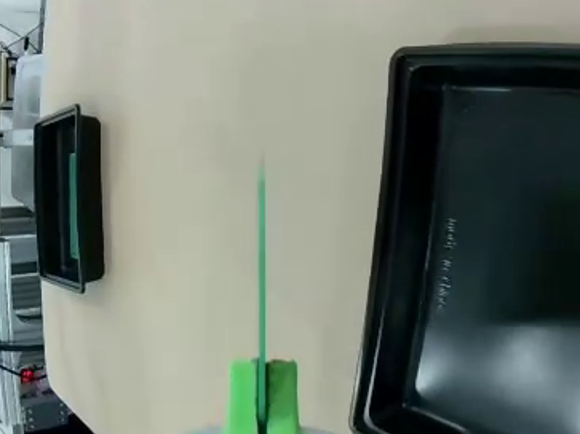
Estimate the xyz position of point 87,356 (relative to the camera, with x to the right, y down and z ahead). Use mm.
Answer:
(-232, 160, 614)

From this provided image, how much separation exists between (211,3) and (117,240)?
247mm

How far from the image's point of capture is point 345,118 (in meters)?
0.316

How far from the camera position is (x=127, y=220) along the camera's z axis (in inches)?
20.28

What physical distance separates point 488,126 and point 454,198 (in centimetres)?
3.8

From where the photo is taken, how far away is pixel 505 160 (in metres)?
0.245

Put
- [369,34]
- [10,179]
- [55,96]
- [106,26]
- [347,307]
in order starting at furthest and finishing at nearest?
[10,179]
[55,96]
[106,26]
[347,307]
[369,34]

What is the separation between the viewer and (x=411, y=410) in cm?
27.9

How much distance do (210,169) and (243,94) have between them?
6.4 centimetres

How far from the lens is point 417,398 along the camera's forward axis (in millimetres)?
281

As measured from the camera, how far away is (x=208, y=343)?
1.394 feet

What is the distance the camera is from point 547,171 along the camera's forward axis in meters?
0.230

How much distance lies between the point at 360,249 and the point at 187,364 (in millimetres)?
210

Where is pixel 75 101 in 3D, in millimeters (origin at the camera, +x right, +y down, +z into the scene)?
(-240, -133, 605)

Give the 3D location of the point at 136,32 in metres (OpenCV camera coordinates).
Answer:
(-0.138, -0.170, 0.490)

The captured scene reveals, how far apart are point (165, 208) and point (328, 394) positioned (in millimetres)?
215

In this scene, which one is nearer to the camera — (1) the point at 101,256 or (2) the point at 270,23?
(2) the point at 270,23

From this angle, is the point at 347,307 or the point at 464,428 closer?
the point at 464,428

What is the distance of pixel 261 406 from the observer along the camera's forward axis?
12.4 cm

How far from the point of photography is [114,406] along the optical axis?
568 mm

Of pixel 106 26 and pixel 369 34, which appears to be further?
pixel 106 26

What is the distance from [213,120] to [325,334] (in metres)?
0.175

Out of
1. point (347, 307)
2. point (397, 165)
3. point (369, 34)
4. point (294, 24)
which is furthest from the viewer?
point (294, 24)
